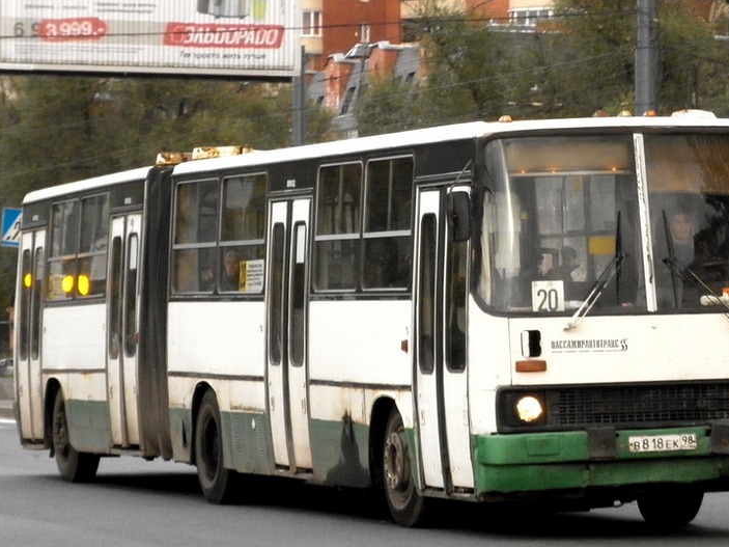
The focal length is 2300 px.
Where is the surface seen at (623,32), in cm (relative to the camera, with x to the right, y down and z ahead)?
(710, -659, 6276)

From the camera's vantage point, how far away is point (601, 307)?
47.1ft

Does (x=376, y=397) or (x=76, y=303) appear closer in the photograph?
(x=376, y=397)

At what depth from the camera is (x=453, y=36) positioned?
6388 centimetres

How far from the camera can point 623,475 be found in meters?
14.2

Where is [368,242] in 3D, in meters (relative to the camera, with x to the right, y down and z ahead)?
(0.03, -0.22, 16.35)

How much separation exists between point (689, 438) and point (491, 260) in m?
1.66

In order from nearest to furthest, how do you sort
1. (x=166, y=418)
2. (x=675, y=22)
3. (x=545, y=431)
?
(x=545, y=431) < (x=166, y=418) < (x=675, y=22)

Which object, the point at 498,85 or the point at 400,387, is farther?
the point at 498,85

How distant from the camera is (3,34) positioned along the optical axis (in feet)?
160

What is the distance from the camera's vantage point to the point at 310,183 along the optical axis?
57.2 ft

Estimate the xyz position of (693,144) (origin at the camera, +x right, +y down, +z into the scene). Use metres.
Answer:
(2.13, -0.83, 14.84)

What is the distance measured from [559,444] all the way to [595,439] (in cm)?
24

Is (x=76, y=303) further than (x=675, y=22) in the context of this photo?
No

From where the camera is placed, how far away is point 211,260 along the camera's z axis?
63.3ft

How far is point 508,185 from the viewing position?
1452 centimetres

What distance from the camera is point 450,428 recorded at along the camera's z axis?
1473 cm

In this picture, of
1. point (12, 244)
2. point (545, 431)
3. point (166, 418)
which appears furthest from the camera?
point (12, 244)

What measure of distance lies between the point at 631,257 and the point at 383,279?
2.22m

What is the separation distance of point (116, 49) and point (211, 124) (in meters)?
18.9

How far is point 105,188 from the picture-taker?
21989 mm

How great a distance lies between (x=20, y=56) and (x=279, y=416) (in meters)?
32.3

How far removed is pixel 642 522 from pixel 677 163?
2782 mm
